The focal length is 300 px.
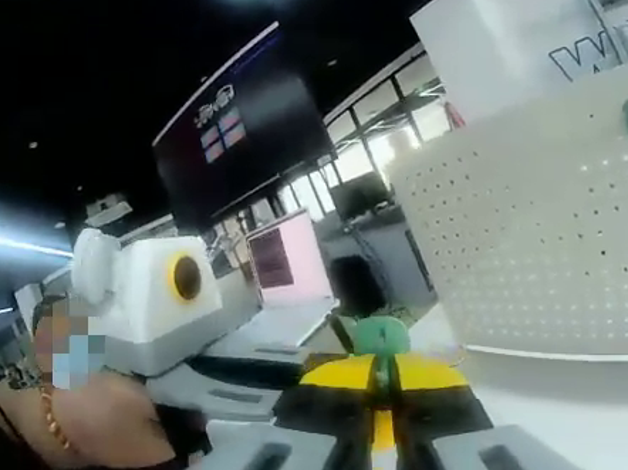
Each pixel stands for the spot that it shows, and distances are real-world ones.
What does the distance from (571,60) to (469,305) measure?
2.575 m

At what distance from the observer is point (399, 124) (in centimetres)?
400.9

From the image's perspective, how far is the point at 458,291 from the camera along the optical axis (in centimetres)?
44.0

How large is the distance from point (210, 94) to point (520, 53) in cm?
262.7

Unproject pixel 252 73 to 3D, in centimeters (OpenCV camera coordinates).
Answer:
(-15.7, -35.7, 60.3)

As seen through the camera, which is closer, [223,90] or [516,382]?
[516,382]

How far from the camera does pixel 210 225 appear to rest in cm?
80.8

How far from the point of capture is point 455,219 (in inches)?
15.29

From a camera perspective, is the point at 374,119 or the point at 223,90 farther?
the point at 374,119

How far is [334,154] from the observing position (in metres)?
0.572

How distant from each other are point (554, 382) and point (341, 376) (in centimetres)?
40.2

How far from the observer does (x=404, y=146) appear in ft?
13.500

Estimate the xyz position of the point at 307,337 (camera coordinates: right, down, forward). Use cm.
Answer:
(-2.1, 22.5, 64.0)

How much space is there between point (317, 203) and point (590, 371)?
5.967 meters

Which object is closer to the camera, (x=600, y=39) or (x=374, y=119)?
(x=600, y=39)

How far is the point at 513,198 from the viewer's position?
0.976 ft

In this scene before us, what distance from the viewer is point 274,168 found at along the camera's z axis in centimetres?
63.6
